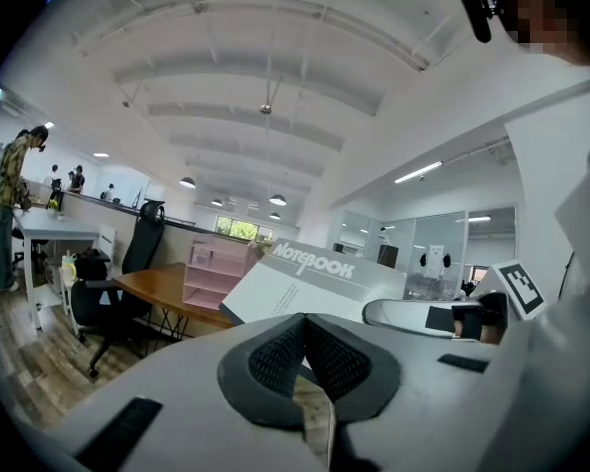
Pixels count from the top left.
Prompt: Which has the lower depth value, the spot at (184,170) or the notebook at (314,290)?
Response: the notebook at (314,290)

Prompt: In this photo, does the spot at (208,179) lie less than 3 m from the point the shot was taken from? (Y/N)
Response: N

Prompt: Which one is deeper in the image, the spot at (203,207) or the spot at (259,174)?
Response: the spot at (203,207)

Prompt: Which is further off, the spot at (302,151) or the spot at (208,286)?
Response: the spot at (302,151)

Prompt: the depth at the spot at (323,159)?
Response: 3.94 m

